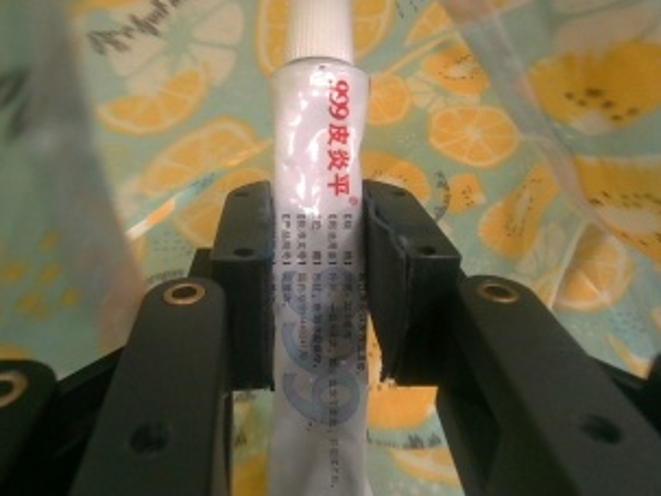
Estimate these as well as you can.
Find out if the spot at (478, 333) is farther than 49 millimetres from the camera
yes
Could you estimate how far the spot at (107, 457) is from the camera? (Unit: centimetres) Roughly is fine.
I'd say 5 centimetres.
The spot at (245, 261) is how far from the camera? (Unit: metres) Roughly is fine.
About 0.08 metres.
